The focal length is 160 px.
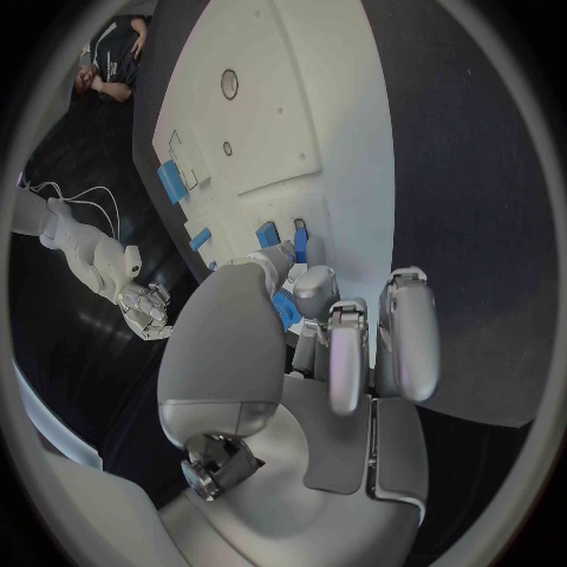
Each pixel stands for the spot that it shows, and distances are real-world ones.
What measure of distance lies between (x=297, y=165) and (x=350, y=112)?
49 mm

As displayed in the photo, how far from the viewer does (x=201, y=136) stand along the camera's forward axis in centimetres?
14.5

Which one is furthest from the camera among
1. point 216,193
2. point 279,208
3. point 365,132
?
point 216,193

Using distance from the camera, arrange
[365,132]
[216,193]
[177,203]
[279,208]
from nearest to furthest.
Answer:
[365,132] < [279,208] < [216,193] < [177,203]

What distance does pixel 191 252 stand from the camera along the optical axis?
44.4cm

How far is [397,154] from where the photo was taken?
71 millimetres

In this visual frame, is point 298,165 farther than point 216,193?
No

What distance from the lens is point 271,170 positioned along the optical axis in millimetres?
123

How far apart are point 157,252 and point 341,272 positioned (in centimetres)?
122.3

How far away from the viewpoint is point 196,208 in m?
0.255

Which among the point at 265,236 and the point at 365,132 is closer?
the point at 365,132

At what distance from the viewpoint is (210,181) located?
18.9cm

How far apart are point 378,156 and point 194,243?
25.7 centimetres

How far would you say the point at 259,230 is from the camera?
0.155m

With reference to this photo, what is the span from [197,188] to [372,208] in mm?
247

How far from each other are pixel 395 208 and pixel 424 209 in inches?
0.83

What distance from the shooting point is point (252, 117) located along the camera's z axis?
10.0 cm

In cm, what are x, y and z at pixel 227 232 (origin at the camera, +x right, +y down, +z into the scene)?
(-9.3, -6.7, 23.7)

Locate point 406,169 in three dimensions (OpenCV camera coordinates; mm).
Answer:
(74, -57, 73)

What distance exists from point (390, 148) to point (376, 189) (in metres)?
0.025

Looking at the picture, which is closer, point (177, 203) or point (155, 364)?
point (177, 203)

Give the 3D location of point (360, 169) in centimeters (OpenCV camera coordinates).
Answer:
(4.9, -6.2, 9.0)

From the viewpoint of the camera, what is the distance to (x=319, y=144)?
0.312 feet
